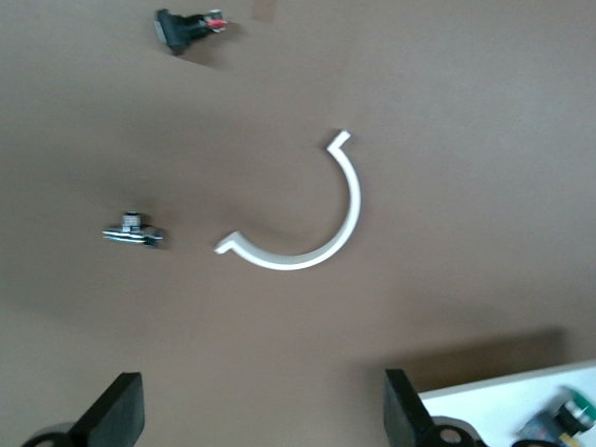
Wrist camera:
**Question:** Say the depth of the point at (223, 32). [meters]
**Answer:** 0.41

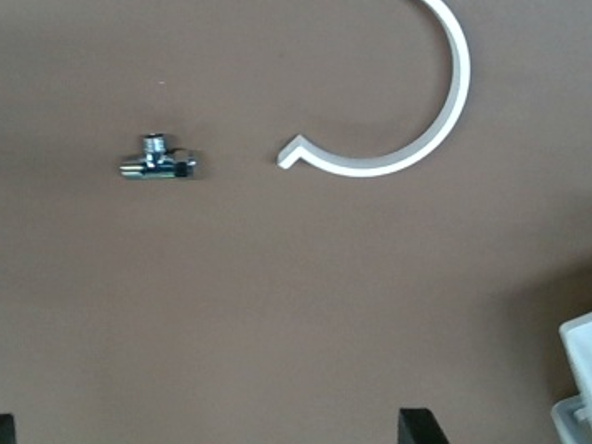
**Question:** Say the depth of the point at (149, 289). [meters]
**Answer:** 0.59

